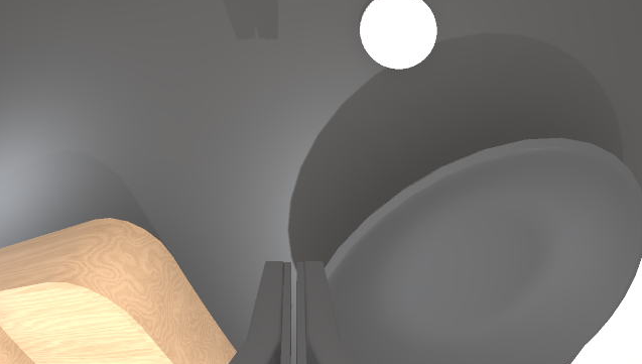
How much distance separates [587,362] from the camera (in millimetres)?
1530

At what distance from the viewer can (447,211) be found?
0.472 ft

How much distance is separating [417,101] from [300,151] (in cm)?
4.4

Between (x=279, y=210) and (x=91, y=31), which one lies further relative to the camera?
(x=279, y=210)

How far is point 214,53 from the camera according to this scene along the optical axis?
11.7 cm

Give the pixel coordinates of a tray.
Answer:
(81,332)

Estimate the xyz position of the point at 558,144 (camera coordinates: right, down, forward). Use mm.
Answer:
(72, -11, 102)

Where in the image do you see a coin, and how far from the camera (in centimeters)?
(398, 30), 11.3 centimeters

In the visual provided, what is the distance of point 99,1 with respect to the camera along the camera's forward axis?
105 mm

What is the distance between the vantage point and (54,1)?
0.103 m

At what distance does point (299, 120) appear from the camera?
0.129 meters

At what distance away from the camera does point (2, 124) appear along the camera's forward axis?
123mm

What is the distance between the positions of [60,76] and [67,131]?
2.3 cm

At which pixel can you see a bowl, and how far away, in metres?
(488, 272), 0.161 metres

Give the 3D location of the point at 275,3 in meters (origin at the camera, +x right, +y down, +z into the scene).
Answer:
(-0.014, -0.055, 0.110)

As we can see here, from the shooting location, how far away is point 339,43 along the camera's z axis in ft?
0.384

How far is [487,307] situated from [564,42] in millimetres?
125

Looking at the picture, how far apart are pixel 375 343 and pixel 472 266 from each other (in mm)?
57
